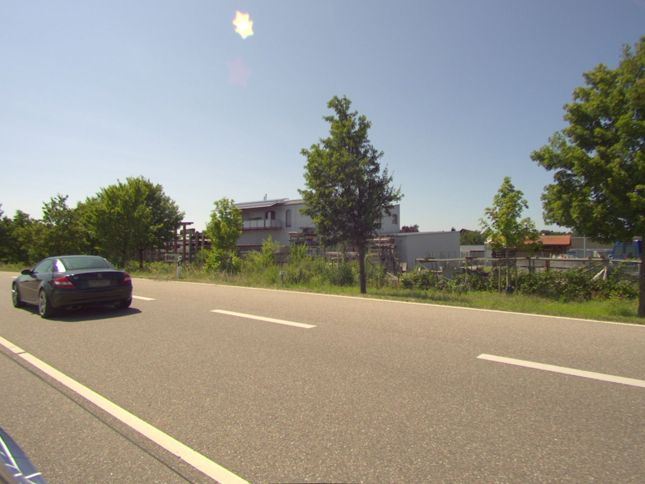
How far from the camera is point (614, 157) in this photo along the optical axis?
418 inches

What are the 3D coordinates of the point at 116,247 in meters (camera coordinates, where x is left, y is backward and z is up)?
(14.58, -28.29, -0.40)

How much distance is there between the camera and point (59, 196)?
3534 centimetres

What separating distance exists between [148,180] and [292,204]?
1017 inches

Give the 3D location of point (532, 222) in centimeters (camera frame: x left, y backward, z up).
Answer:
(-961, -1850, 86)

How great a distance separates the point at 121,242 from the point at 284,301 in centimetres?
2210

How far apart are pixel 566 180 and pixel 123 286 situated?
38.8ft

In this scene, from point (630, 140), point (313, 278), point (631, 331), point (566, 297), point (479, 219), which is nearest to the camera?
point (631, 331)

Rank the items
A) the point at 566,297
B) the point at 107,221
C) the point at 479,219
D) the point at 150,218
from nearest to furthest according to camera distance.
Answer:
the point at 566,297 < the point at 479,219 < the point at 107,221 < the point at 150,218

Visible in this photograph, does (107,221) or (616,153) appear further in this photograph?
(107,221)

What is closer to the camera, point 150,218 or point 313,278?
point 313,278

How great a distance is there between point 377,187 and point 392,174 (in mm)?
891

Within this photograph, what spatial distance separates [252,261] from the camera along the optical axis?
99.5 ft

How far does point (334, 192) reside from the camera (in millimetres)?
16451

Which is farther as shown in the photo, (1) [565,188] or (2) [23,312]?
(1) [565,188]

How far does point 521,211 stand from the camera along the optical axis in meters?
18.4

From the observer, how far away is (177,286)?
7844 mm

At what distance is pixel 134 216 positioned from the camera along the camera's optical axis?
27.5 metres

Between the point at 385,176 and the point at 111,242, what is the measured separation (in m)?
21.6

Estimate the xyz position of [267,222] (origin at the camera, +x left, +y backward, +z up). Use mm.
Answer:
(7807, -56492, 2624)

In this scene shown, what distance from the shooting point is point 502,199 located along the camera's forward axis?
60.3 ft

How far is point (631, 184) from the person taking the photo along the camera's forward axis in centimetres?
1037

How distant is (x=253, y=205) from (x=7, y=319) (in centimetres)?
5362
